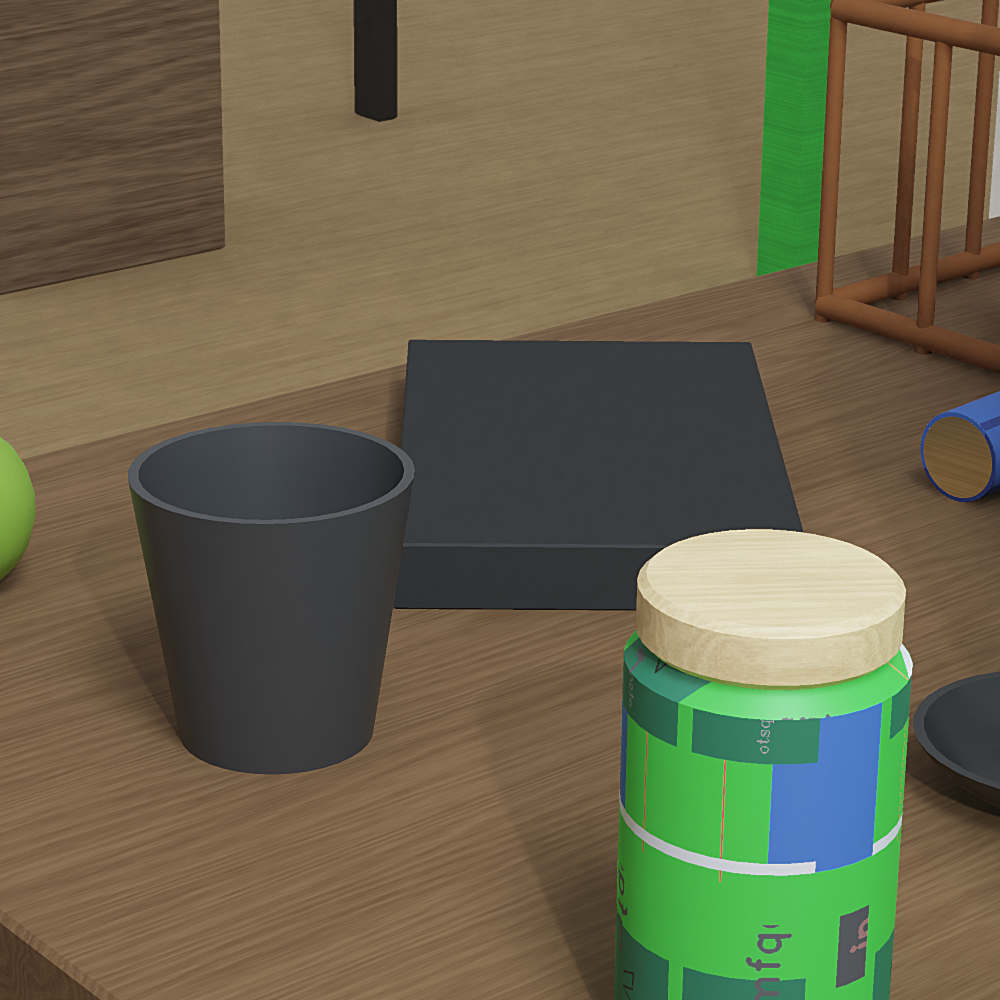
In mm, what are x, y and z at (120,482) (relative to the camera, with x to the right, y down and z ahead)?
(-136, -6, 1035)

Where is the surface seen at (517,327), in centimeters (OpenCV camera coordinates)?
(2.0, -19.7, 329.2)

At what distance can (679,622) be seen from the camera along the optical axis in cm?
63.0

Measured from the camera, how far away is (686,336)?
119.7 cm

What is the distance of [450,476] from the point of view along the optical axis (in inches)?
38.55

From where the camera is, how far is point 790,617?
2.058 feet

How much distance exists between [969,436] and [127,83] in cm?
251.4

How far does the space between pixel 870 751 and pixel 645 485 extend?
34.3 cm

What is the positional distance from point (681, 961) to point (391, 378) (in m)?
0.520

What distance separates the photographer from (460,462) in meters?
0.992

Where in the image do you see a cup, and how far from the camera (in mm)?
(273, 589), 791 mm

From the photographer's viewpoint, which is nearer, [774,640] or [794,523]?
[774,640]

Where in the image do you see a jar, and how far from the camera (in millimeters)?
(761, 771), 630 millimeters

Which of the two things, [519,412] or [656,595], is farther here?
[519,412]

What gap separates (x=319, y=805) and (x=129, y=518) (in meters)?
0.227

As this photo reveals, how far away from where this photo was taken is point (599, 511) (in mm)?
951

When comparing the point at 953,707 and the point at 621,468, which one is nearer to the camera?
the point at 953,707

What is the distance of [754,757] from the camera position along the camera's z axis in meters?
0.629

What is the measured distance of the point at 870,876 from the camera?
0.650 metres
